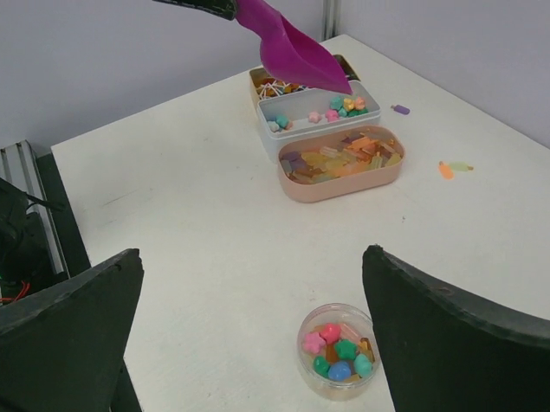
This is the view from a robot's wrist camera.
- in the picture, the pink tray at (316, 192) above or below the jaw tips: Above
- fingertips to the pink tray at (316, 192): 16.0 inches
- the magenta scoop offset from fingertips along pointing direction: 9.7 inches
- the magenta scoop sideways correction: Right: 1.7 inches
